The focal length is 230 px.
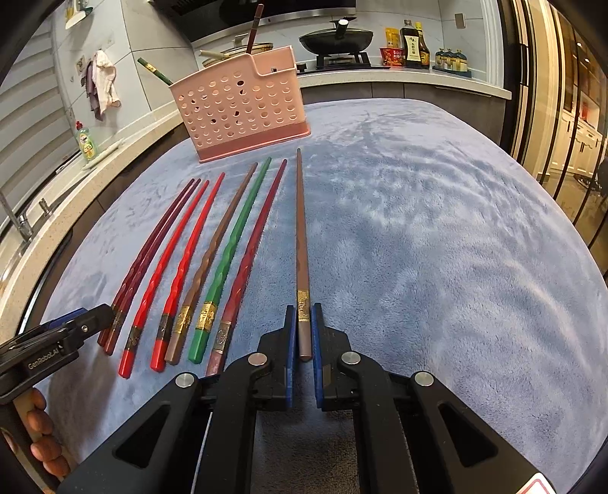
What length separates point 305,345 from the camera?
0.105 m

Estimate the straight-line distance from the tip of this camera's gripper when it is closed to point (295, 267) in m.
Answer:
0.034

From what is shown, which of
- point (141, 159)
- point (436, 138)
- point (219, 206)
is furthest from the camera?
point (141, 159)

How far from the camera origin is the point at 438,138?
0.802 ft

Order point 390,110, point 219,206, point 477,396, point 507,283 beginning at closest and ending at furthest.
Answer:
point 477,396
point 507,283
point 219,206
point 390,110

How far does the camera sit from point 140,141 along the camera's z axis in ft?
1.514

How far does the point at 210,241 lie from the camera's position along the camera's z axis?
0.595 feet

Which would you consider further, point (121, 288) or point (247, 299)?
point (121, 288)

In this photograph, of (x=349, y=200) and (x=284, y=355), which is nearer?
(x=284, y=355)

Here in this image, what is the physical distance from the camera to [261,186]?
8.87 inches

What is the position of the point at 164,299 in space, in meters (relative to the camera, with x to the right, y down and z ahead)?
(-0.104, 0.033, 0.149)

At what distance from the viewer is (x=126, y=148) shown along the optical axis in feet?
1.354

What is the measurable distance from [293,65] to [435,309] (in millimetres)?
343

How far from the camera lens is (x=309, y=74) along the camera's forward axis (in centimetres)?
62.5

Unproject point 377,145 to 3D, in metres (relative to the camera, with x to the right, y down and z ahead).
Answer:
(0.083, -0.127, 0.243)

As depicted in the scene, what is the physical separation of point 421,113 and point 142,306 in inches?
18.90

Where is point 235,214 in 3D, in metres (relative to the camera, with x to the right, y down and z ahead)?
(-0.062, -0.037, 0.202)

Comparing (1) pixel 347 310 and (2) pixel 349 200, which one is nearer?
(1) pixel 347 310

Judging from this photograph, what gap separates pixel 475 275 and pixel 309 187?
0.152 meters

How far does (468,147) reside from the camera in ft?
0.728

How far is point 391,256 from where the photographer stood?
0.135 m

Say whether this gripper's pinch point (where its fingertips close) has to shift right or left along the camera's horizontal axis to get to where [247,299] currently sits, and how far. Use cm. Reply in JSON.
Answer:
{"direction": "left", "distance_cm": 3.6}

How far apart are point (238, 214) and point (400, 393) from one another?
0.606ft

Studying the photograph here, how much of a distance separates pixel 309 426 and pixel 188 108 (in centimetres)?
37.9

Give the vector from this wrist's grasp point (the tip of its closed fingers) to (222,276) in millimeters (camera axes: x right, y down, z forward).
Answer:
(-56, -22, 20)

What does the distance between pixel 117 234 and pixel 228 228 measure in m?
0.200

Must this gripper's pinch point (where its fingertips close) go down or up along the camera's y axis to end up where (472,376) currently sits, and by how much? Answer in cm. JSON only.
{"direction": "down", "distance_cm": 2.0}
